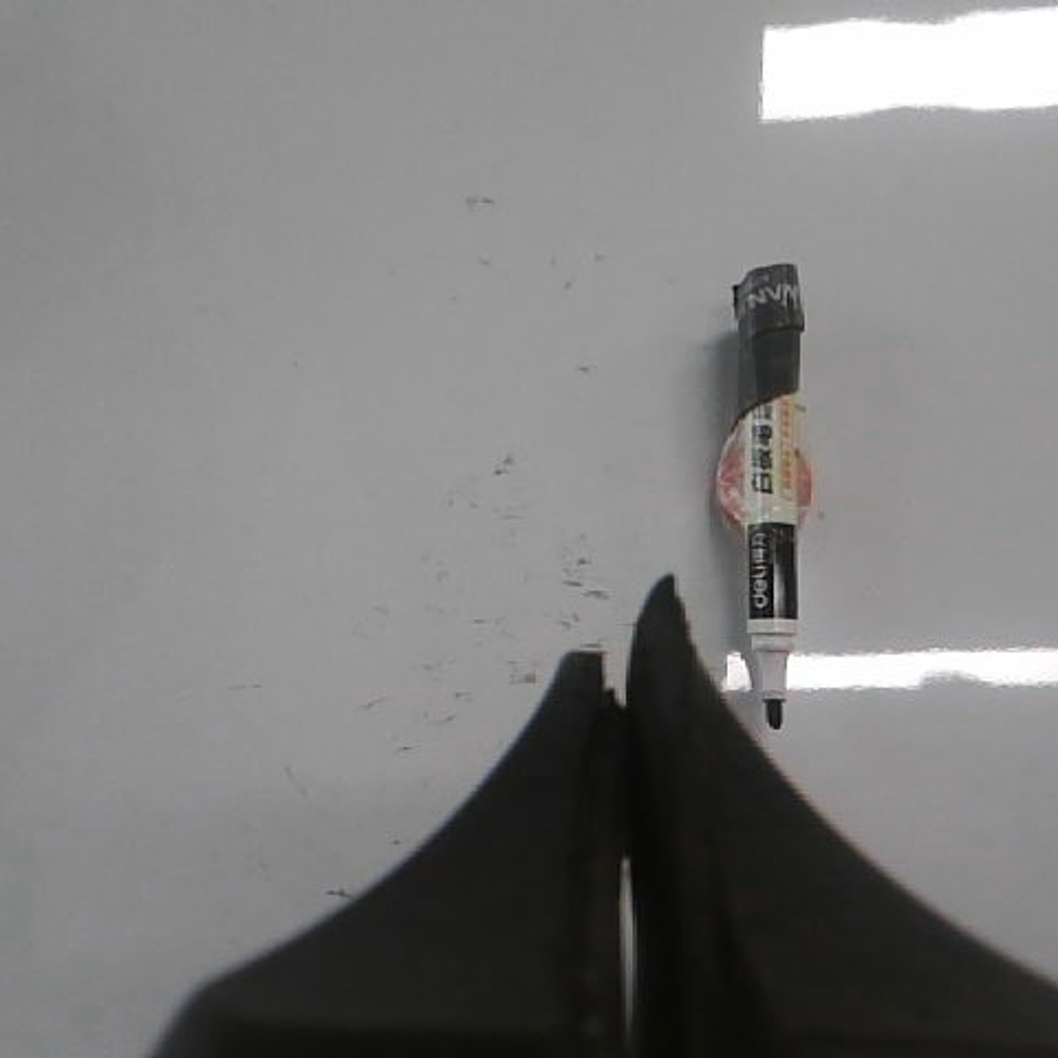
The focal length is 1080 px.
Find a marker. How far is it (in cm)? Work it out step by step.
Position in the image: (761, 461)
Edges: (764, 267), (764, 713)
Apparent span = 713 - 267 = 446 px
True span ≈ 13.3 cm
Distance = focal length × true span / apparent span = 1080 × 13.3 / 446 = 32.2 cm
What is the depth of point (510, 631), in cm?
33.5
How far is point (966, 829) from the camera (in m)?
0.320
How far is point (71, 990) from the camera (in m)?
0.315
